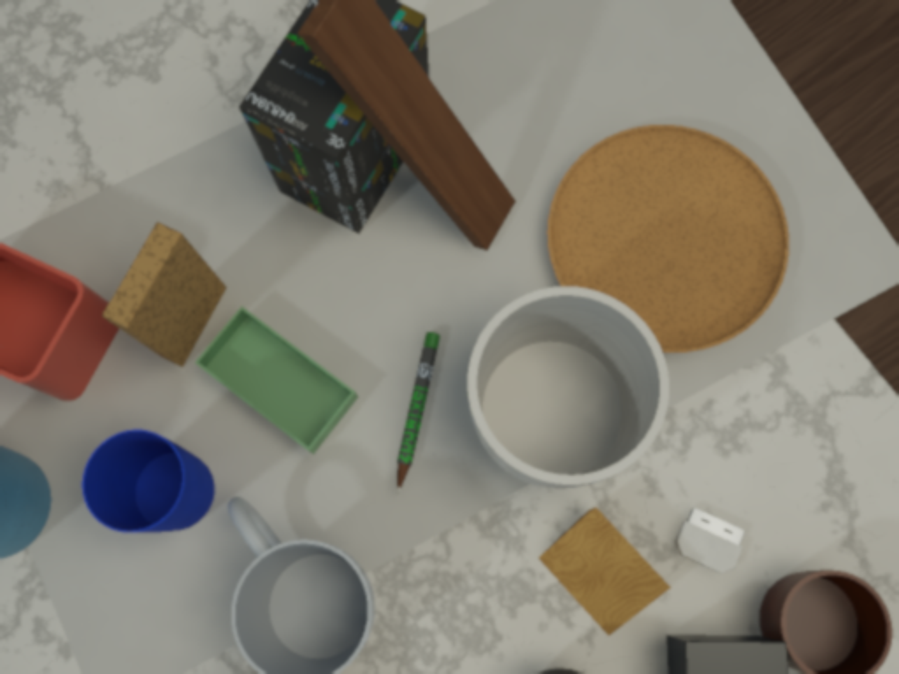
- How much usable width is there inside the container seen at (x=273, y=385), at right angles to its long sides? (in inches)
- 1.7 inches.
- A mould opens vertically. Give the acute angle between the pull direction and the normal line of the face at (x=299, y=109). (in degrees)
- 0 deg.
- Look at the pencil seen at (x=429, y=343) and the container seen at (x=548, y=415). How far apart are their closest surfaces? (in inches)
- 1.2 inches.
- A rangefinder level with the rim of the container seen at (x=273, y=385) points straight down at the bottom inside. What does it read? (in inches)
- 0.7 inches.
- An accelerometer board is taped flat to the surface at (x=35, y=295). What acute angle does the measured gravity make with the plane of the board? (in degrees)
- 90 deg.
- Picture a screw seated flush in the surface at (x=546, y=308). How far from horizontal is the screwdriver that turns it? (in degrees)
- 2 deg.
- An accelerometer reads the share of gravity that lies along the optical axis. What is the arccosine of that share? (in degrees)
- 14 deg.
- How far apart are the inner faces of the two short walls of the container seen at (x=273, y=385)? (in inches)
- 3.5 inches.
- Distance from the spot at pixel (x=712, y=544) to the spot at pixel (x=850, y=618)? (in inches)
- 3.6 inches.
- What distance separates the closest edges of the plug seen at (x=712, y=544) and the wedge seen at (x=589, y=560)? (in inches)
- 0.9 inches.
